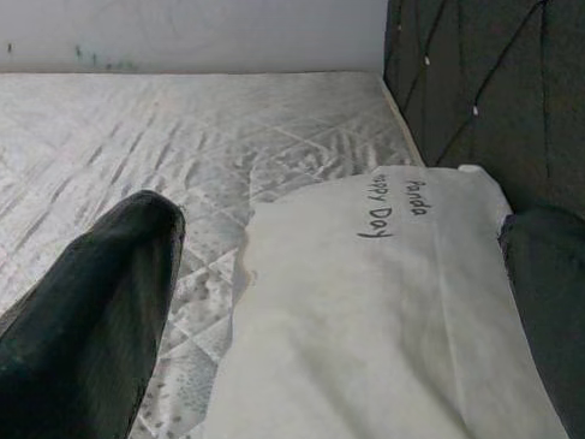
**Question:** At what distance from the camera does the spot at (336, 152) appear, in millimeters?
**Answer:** 959 mm

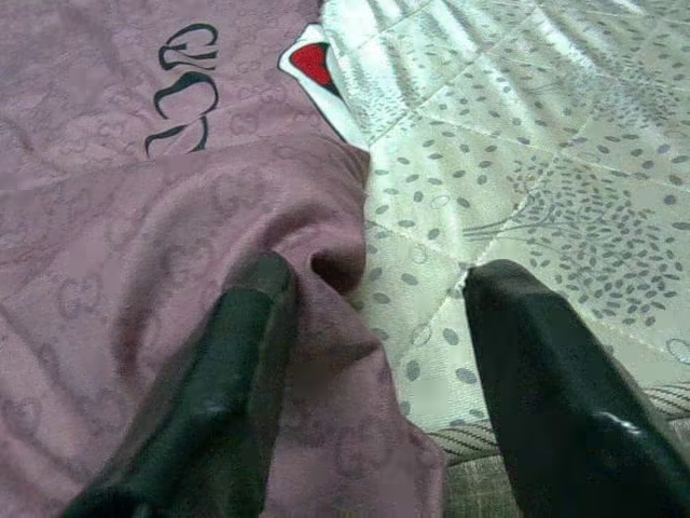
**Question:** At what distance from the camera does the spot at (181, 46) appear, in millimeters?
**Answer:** 332 mm

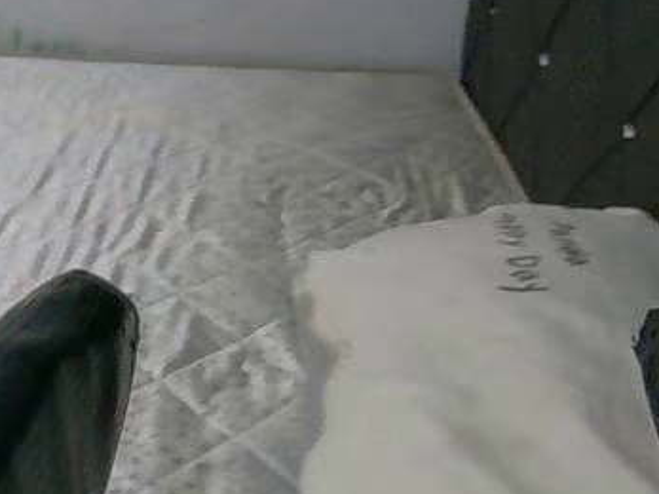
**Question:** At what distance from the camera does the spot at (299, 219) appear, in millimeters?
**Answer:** 956 mm

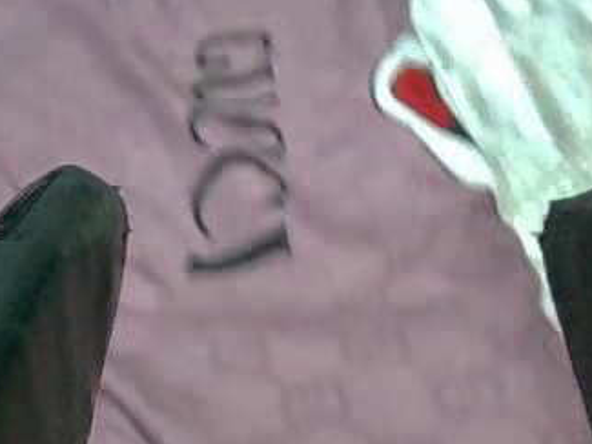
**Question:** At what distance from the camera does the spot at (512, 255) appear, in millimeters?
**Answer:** 261 mm

